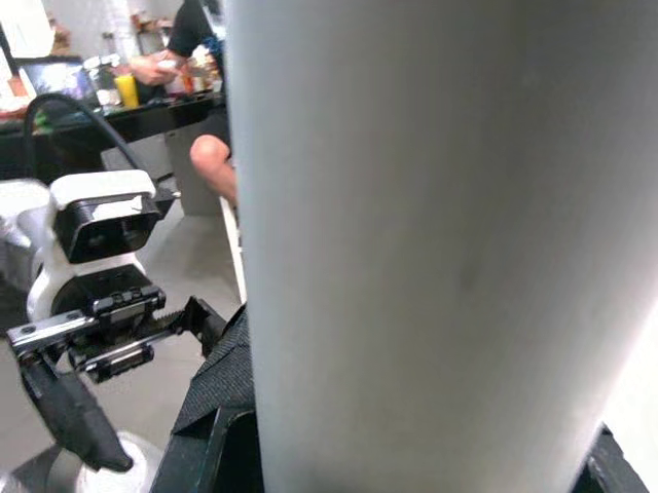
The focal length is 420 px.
| range to the surface at (15, 335) | 202 millimeters |
| range to the surface at (411, 245) | 44 millimeters |
| the surface at (102, 293)–the surface at (411, 245) distance | 233 millimeters |
| the surface at (556, 87) depth (from camera) | 37 millimeters |
| the surface at (85, 351) distance to camera | 228 millimeters |
